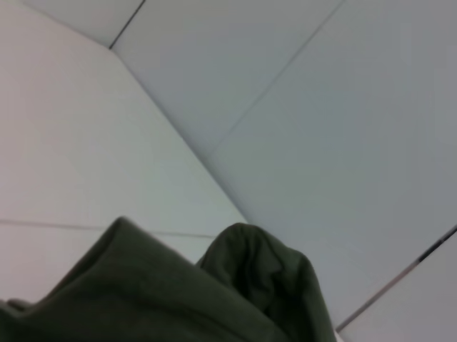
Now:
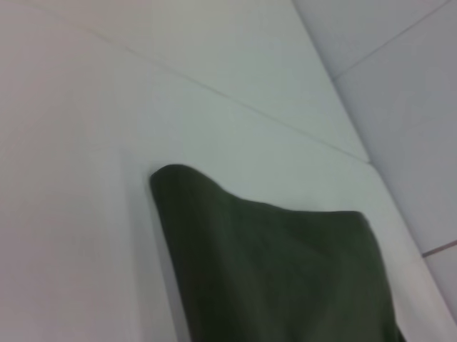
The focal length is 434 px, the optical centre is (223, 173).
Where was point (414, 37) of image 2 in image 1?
[265, 104]
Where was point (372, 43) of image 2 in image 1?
[229, 118]
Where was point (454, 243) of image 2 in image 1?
[365, 308]
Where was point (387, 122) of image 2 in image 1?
[264, 193]
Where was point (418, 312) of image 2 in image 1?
out of view
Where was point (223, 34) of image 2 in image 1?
[19, 147]
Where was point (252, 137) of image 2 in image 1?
[52, 266]
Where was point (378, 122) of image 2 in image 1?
[255, 195]
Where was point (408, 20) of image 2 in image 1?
[255, 89]
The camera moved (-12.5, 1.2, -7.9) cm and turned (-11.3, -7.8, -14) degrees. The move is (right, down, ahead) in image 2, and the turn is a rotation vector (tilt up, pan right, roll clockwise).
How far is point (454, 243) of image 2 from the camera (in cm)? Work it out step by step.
Match in image 1: (365, 308)
Lens distortion: small
Corrected for the turn = (365, 308) rotated by (11.3, 7.8, 14) degrees = (397, 260)
Disparity in x = 397 - 454 = -57 px
Pixels from centre = 397 - 223 = 174 px
Depth = (focal length * move right - pixels from centre * move ahead) / disparity = (434 * (-12.5) - 174 * (-7.9)) / (-57) = (-5425 - (-1374.6)) / (-57) = -4050.4 / (-57) = 71.1 cm
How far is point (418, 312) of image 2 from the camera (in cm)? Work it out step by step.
Match in image 1: out of view, so can't triangulate
Estimated depth: about 58.6 cm
